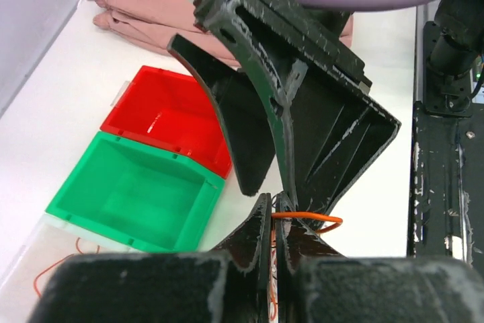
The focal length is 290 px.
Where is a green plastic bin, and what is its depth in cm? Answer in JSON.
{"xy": [138, 194], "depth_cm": 43.1}
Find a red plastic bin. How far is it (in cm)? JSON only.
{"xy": [161, 116], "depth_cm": 48.7}
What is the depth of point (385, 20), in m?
0.54
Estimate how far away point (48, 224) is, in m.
0.42
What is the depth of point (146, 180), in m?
0.44
